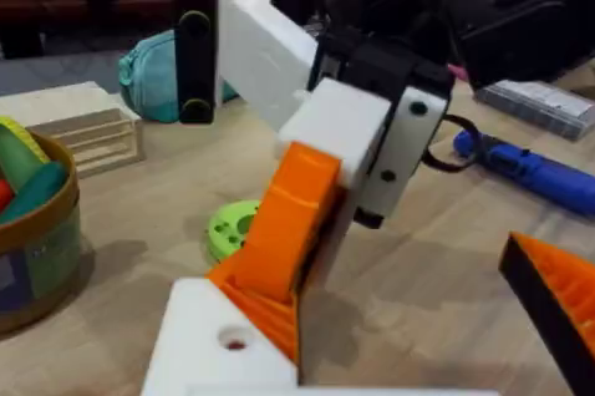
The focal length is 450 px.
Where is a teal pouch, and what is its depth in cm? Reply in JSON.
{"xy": [147, 70], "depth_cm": 55.7}
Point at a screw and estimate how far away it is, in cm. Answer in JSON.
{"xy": [418, 107], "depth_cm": 20.3}
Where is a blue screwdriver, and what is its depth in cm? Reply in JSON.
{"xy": [563, 184], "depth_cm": 54.4}
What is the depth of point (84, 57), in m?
1.43
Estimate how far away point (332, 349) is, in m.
0.35
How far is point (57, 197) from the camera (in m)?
0.29
